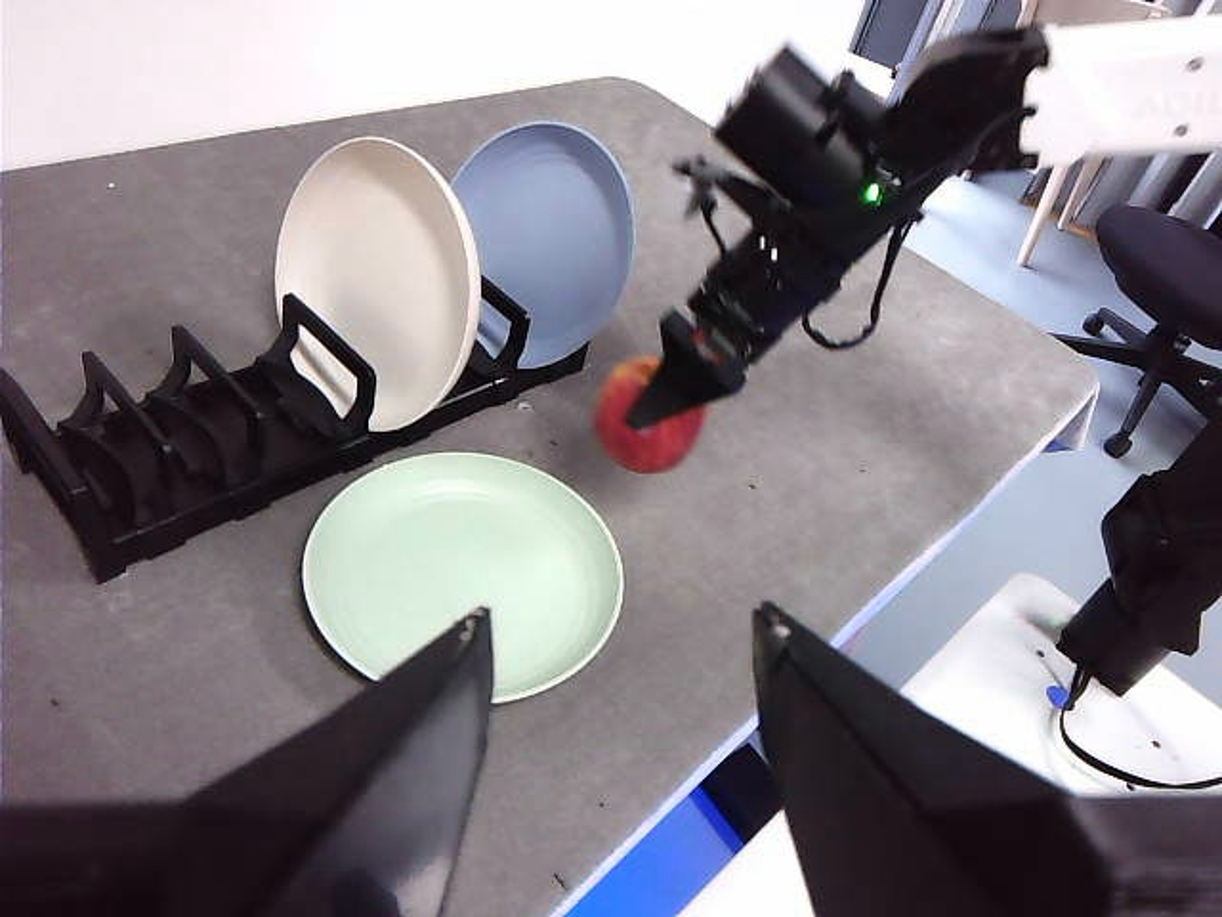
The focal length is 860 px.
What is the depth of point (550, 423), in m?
0.703
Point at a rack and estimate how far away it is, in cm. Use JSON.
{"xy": [142, 476], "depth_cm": 55.6}
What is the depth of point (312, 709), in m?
0.490
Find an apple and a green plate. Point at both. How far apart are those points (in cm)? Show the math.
Apple: at (646, 449), depth ≈ 58.8 cm
Green plate: at (440, 535), depth ≈ 58.9 cm
Offset in the image plane ≈ 15.2 cm
Depth offset = 58.9 − 58.8 = 0.1 cm
Total distance = √(offset in the image plane² + depth offset²) = √(15.2² + 0.1²) = 15.2 cm
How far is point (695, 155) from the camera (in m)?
1.109
